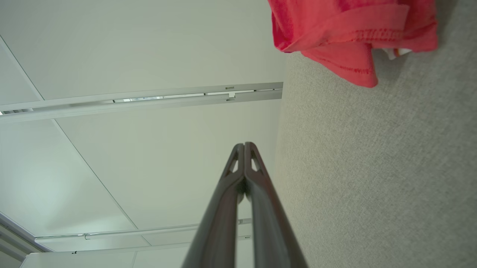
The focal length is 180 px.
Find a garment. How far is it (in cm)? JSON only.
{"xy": [346, 30], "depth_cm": 10.3}
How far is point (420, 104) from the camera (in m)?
0.119
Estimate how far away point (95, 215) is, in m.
1.114
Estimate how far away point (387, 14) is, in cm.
9.1
